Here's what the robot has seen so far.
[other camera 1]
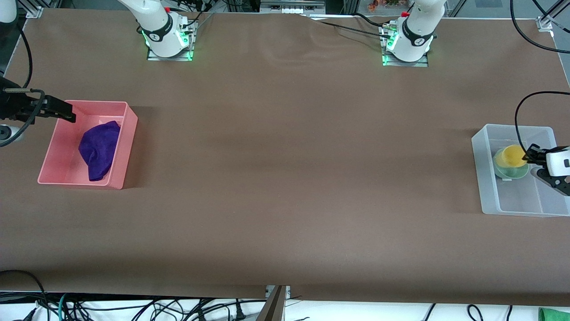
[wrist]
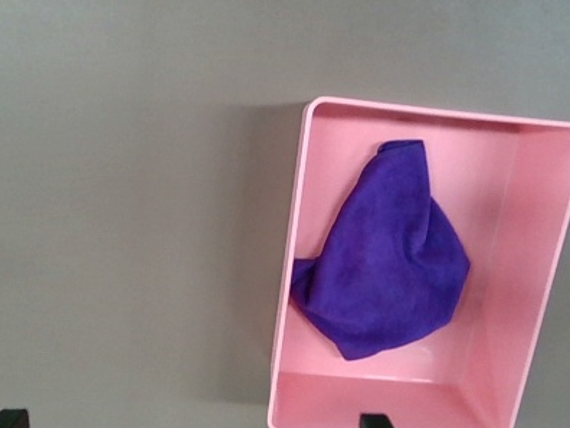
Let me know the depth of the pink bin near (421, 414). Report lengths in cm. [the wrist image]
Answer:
59.5 centimetres.
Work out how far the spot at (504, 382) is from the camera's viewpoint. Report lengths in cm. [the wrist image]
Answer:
56.7 centimetres.
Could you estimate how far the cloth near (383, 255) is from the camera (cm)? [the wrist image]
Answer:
59.0 centimetres.
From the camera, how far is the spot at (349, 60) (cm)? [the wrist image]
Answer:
55.3 centimetres.
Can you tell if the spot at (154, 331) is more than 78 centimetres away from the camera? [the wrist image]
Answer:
Nope.
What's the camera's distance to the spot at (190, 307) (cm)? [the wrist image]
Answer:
60.2 centimetres.
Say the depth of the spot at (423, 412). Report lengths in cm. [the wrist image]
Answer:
59.6 centimetres.
